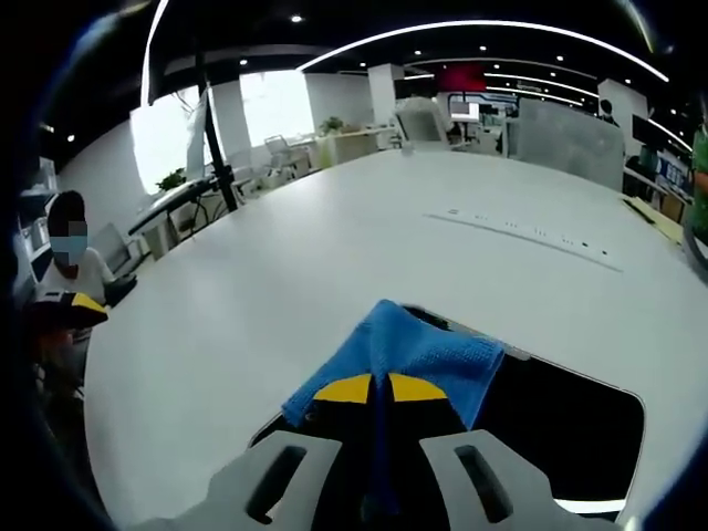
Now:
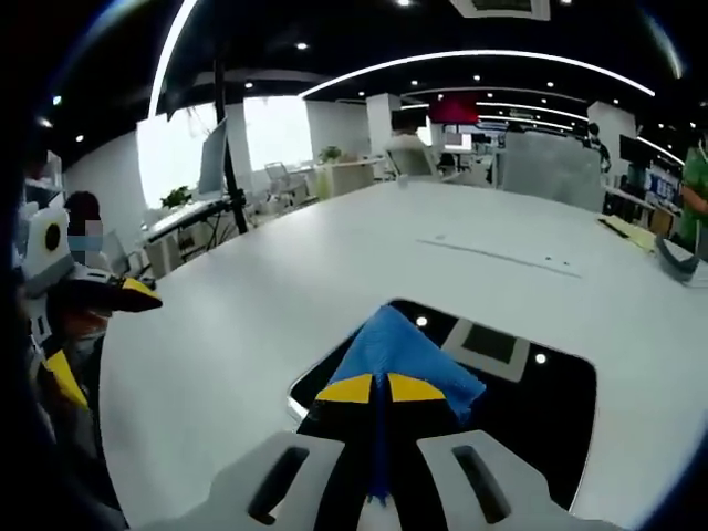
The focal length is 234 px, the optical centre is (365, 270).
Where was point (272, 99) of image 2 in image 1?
[269, 73]
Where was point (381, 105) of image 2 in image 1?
[383, 75]
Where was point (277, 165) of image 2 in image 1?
[277, 139]
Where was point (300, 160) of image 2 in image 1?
[301, 133]
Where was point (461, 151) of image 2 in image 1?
[469, 119]
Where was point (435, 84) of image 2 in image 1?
[439, 54]
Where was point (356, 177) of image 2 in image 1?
[359, 147]
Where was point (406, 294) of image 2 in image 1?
[412, 292]
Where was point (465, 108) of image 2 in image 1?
[471, 79]
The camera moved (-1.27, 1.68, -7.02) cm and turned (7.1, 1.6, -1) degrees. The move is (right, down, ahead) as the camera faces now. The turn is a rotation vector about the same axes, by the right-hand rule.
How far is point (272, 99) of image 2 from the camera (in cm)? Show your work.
Same point in image 1: (269, 73)
Lens distortion: too large to triangulate
Estimated depth ~ 384.0 cm
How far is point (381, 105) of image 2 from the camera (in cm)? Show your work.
Same point in image 1: (383, 75)
Lens distortion: too large to triangulate
Estimated depth ~ 491.5 cm
